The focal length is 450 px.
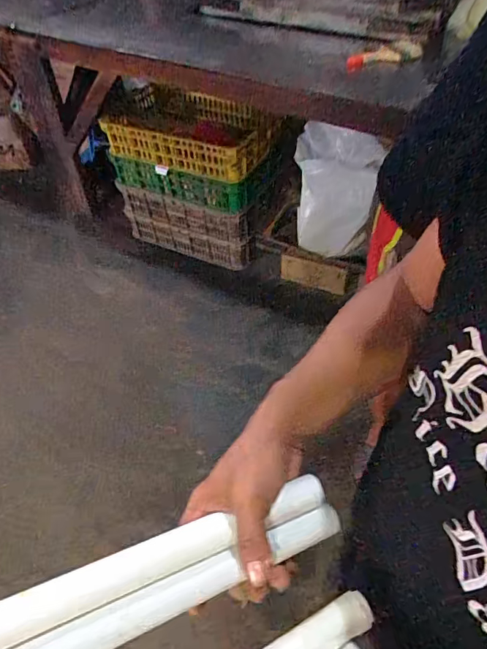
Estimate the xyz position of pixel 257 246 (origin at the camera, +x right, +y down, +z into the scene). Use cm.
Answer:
(5.6, -30.5, 177.4)

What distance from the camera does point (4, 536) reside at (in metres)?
1.238

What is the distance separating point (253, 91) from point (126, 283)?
889 mm

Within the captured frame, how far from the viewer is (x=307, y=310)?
165.2 centimetres

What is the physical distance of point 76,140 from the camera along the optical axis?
76.86 inches

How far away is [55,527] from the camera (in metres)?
1.306

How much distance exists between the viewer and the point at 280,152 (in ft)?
5.270

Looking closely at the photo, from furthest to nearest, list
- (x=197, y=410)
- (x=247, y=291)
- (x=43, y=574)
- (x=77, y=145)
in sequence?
1. (x=77, y=145)
2. (x=247, y=291)
3. (x=197, y=410)
4. (x=43, y=574)

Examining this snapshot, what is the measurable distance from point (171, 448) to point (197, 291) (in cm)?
63.8

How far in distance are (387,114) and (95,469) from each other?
1352 mm

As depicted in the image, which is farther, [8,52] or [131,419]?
[8,52]

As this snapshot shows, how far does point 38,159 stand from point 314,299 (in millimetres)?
1445

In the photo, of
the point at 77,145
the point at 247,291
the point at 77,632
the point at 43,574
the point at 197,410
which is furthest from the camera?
the point at 77,145

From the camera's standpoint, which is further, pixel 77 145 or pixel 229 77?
pixel 77 145

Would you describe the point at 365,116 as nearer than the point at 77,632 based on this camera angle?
No

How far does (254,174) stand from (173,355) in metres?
0.716

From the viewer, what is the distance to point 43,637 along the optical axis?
0.276 metres

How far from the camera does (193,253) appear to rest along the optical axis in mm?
1954

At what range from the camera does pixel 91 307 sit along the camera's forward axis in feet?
5.856

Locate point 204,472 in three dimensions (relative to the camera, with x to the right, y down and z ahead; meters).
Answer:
(-0.123, 0.466, 1.423)

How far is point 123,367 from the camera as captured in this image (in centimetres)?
156.3

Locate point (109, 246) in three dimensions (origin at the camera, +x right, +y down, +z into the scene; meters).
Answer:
(-0.569, -0.330, 1.918)

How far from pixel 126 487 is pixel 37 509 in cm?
25.3
